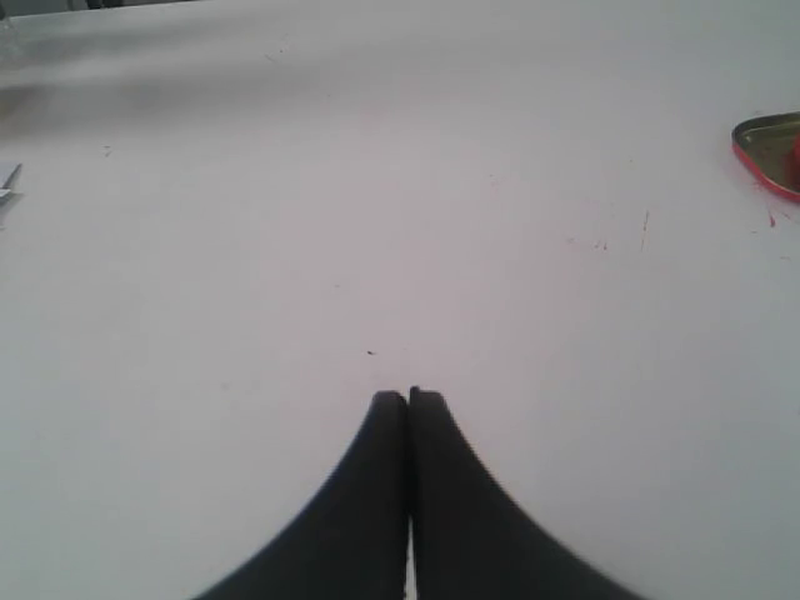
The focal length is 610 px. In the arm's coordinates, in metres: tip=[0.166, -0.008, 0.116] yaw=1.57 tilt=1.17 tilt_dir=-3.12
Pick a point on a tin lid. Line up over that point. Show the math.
Tin lid: at (771, 150)
Spot straight below the gripper: below the picture
Error right in the picture ≈ 0.221 m
Error up in the picture ≈ 0.262 m
Picture right, in the arm's axes = (cos(yaw), sin(yaw)) = (cos(1.57), sin(1.57)) = (0.001, 1.000)
Picture up, in the arm's axes = (-sin(yaw), cos(yaw)) = (-1.000, 0.001)
Move = error right × picture right + error up × picture up = 0.221 × (0.001, 1.000) + 0.262 × (-1.000, 0.001) = (-0.262, 0.221) m
Goal = tip + move = (0.166, -0.008) + (-0.262, 0.221) = (-0.096, 0.213) m
Distance to move = √((-0.262)² + 0.221²) = 0.343 m
Already lined up (within 0.02 m)? 0.343 ≥ 0.02, so no
